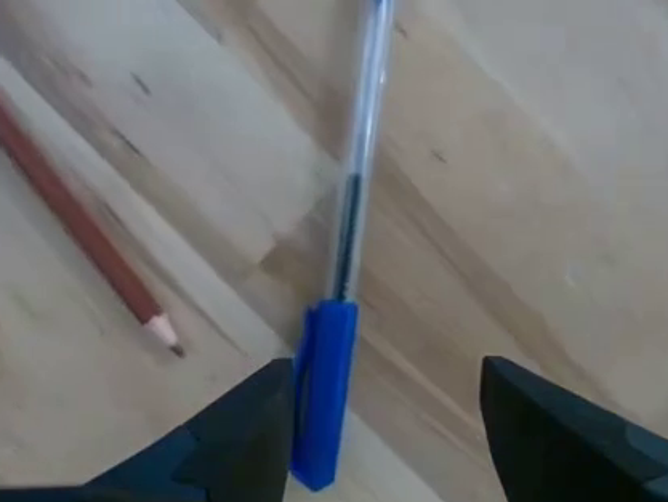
Suppose a toss meant for the blue cap at x=322, y=385 hit the brown pencil at x=31, y=161 instead. Did it go wide to the left or right of the target, as seen by the camera? Answer: left
Would a rightward swipe starting at the brown pencil at x=31, y=161, as seen by the camera, head toward the blue cap at x=322, y=385? Answer: yes
